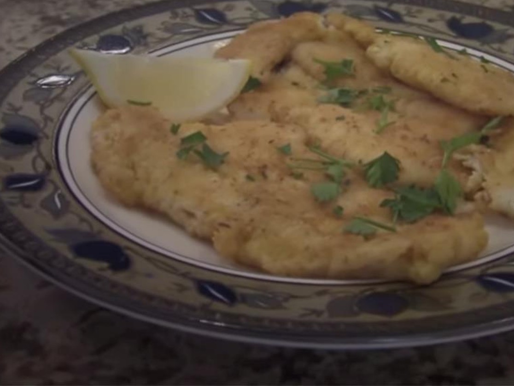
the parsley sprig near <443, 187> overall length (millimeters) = 58
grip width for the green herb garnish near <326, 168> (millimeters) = 21
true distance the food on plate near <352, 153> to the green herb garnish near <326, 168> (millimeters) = 16
